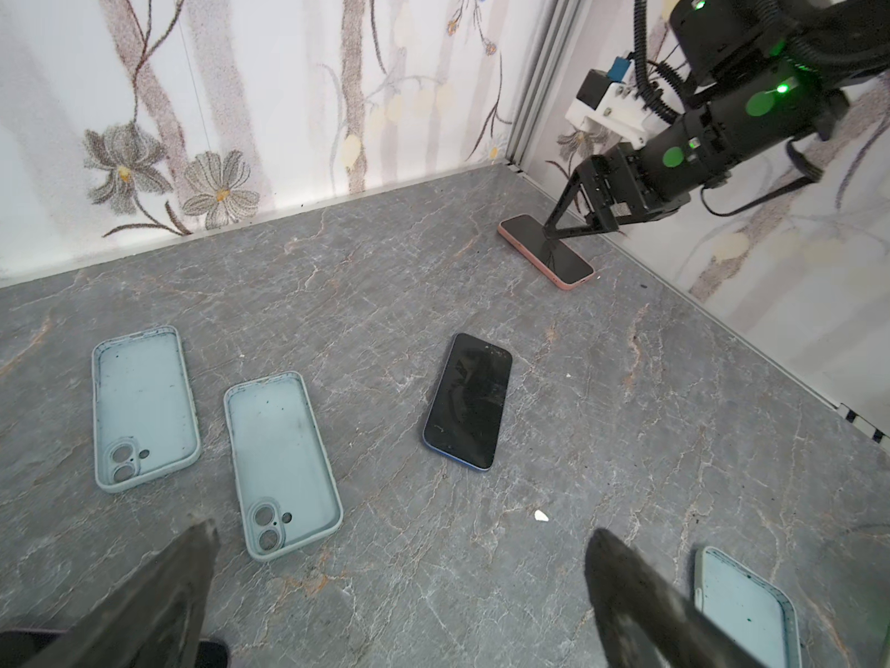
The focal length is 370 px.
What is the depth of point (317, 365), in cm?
39.7
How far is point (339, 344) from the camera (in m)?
0.419
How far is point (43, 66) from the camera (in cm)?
35.2
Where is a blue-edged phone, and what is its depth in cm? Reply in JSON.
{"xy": [466, 402], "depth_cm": 38.4}
